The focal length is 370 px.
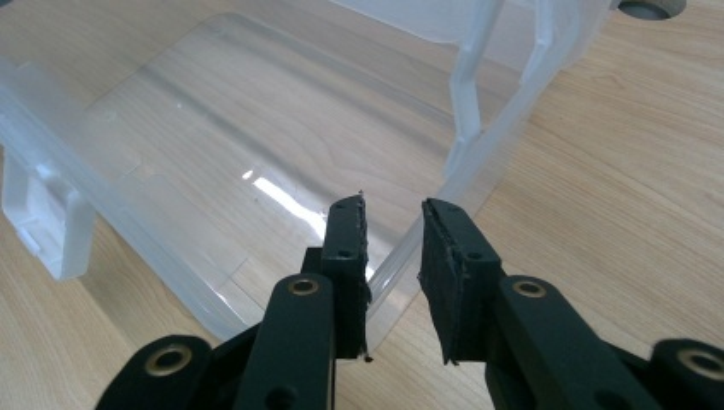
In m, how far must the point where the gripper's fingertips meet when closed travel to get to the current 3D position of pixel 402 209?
0.118

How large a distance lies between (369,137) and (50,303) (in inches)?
8.94

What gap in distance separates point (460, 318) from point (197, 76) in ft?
1.032

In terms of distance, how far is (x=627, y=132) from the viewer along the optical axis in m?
0.238

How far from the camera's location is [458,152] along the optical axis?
245 millimetres

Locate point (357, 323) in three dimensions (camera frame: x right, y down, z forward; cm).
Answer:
(-0.1, 2.5, 7.9)

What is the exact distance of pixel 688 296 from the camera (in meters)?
0.187

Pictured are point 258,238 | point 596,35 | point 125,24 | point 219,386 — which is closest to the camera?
point 219,386

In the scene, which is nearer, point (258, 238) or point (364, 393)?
point (364, 393)

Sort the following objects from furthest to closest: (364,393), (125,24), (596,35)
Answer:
(125,24) > (596,35) > (364,393)

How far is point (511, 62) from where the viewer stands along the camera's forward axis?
28.3 centimetres

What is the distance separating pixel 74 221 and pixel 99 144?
0.160 m

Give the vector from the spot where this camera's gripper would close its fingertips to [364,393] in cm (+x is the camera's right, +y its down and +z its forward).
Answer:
(-0.7, 8.7, 7.0)

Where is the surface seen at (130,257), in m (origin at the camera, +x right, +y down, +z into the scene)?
(-0.147, 0.034, 0.236)

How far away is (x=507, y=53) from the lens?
0.943 ft

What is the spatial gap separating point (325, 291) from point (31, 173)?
0.155 metres

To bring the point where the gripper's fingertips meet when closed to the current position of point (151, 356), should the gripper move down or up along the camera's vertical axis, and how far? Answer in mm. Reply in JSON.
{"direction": "down", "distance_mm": 17}

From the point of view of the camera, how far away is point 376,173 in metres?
0.244

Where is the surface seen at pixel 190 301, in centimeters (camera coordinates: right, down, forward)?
(-10.0, 5.7, 21.7)

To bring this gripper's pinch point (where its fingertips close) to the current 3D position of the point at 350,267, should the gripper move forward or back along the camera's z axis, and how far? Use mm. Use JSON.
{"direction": "back", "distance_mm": 36}

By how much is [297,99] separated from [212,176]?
8.6cm

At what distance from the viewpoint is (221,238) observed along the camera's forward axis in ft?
0.769

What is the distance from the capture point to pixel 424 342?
191mm

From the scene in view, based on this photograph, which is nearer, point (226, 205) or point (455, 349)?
point (455, 349)

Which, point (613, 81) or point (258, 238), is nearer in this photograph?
point (258, 238)

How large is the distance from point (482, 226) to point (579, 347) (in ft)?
0.552

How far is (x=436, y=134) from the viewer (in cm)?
25.4
